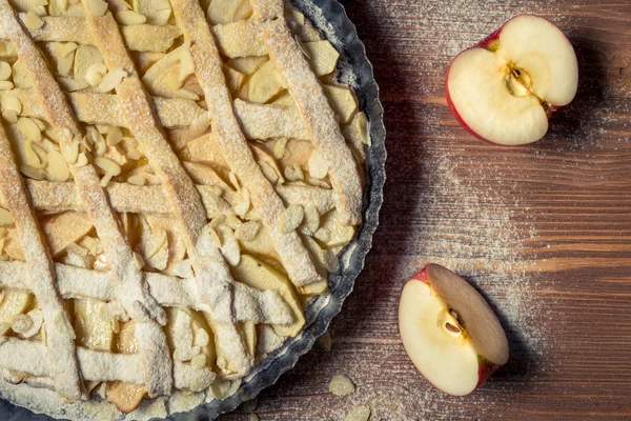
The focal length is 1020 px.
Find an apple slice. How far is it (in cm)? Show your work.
Pixel: (513, 81)
Edge pixels: (462, 124), (566, 37)
Span in pixels = √((566 − 462)² + (124 − 37)²) = 136 px
True span ≈ 8.0 cm
Depth = focal length × true span / span in pixels = 1020 × 8.0 / 136 = 60.0 cm
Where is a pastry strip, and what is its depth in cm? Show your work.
Pixel: (175, 189)
Edge pixels: (86, 0), (247, 369)
Span in pixels = √((247 − 86)² + (369 − 0)²) = 403 px
True span ≈ 21.3 cm
Depth = focal length × true span / span in pixels = 1020 × 21.3 / 403 = 53.9 cm
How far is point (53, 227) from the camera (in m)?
0.548
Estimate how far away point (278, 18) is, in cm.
55.4
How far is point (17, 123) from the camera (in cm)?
54.1
